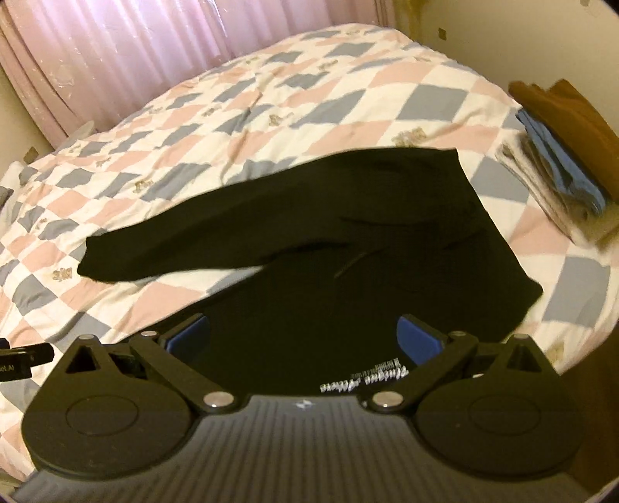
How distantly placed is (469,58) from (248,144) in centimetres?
184.0

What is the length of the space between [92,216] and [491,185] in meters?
1.04

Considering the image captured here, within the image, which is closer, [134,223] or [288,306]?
[288,306]

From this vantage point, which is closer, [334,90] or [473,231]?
[473,231]

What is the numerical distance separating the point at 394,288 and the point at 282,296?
16.4 centimetres

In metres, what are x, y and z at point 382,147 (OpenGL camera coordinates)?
(0.157, 0.202, -0.547)

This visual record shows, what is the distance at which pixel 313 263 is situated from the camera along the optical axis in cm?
44.1

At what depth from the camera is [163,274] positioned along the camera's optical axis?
0.53 m

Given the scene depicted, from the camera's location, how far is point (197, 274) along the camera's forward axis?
0.50 m

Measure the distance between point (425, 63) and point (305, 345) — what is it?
0.80 meters

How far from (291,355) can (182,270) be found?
0.933ft

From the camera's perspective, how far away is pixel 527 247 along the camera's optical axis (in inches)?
15.20

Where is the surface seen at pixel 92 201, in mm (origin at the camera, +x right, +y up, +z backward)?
(-707, 154, -766)

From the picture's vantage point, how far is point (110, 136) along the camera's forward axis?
3.373 feet

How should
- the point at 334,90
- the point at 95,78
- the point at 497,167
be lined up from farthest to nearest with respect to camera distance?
1. the point at 95,78
2. the point at 334,90
3. the point at 497,167

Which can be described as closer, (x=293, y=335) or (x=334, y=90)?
(x=293, y=335)

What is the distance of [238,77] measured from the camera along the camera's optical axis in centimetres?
97.2

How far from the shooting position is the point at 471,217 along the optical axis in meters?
0.42

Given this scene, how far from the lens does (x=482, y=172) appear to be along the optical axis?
47.7cm

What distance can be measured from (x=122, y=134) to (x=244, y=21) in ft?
3.54

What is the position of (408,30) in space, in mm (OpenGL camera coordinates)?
(799, 1665, -1651)

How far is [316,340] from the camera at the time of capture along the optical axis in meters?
0.37

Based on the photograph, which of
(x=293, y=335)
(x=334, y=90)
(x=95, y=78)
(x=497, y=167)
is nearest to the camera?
(x=293, y=335)
